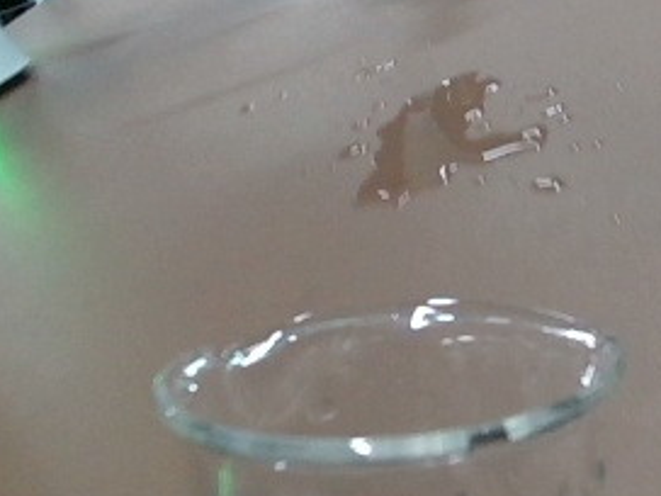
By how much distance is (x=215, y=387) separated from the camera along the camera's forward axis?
12.7cm

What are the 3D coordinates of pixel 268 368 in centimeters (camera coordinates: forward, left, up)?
(14.1, 0.8, -1.7)

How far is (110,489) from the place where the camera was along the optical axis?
389 mm

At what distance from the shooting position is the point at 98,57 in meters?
1.119

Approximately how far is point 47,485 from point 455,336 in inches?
11.88

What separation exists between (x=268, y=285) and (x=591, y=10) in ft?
0.982

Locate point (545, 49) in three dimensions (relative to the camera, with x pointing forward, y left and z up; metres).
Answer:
(0.579, -0.136, 0.126)

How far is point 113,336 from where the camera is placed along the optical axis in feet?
1.639

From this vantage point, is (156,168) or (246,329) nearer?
(246,329)

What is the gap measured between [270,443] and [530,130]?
42.2cm

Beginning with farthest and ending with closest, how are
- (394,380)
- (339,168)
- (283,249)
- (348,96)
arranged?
(348,96)
(339,168)
(283,249)
(394,380)

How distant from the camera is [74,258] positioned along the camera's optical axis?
23.92 inches

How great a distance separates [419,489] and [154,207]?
54.5 centimetres

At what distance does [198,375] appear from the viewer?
0.422ft

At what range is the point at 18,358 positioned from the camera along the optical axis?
0.524 metres

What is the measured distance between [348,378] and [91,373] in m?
0.351

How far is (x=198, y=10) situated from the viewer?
1.125 meters

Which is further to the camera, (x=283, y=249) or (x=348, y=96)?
(x=348, y=96)

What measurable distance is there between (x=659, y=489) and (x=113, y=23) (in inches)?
44.87

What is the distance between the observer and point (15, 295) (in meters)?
0.598

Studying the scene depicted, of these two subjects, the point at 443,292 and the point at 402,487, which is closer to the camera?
the point at 402,487

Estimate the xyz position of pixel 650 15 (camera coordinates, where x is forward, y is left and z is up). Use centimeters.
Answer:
(55.5, -19.8, 14.4)

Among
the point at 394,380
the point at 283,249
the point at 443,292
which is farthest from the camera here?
the point at 283,249
